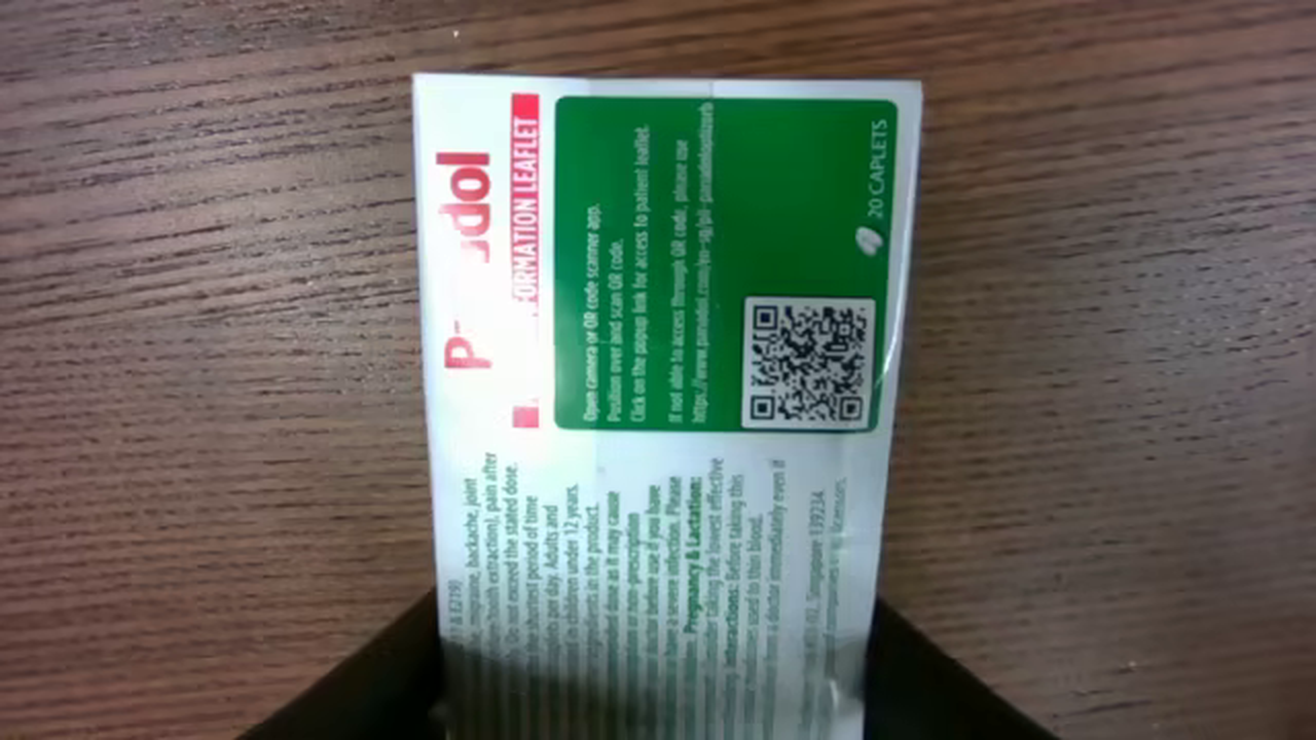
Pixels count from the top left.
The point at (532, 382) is 1.1 inches above the tabletop.
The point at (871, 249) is 1.3 inches above the tabletop.
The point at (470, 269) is 1.1 inches above the tabletop.
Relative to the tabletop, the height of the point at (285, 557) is 0.0 inches.
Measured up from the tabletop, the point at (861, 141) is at 1.3 inches.
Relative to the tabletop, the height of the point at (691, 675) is 1.1 inches.
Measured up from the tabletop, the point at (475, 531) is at 1.1 inches.
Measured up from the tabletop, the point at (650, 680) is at 1.1 inches.
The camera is 3.8 inches above the tabletop.
